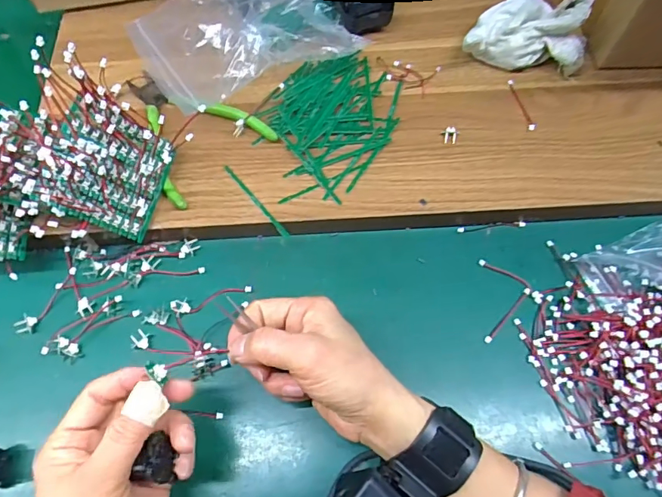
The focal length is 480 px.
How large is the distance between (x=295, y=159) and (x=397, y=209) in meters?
0.097

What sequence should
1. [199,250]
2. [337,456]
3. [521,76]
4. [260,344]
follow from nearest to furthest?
1. [260,344]
2. [337,456]
3. [199,250]
4. [521,76]

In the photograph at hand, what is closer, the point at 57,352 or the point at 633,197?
the point at 57,352

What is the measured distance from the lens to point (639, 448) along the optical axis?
13.35 inches

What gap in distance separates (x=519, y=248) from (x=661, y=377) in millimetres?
134

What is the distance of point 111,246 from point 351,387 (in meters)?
0.247

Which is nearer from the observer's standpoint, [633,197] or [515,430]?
[515,430]

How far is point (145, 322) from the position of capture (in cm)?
37.2

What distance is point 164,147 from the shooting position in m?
0.383

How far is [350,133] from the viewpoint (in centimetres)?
41.8

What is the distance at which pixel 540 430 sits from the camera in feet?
1.160

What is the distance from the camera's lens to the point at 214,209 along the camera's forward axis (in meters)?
0.387

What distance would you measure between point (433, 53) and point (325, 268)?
0.238 m

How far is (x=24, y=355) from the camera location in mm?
364

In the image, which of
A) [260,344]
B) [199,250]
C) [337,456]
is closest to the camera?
[260,344]

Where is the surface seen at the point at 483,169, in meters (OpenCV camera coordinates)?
(0.129, -0.068, 0.410)

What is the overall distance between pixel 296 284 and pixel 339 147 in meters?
0.124

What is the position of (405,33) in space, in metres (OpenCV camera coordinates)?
(0.073, -0.212, 0.473)

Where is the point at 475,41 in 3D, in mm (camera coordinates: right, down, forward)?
(123, -176, 411)

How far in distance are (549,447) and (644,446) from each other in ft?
0.203

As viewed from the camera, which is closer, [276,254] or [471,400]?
[471,400]

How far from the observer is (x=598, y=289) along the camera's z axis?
1.277ft

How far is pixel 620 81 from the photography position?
449mm
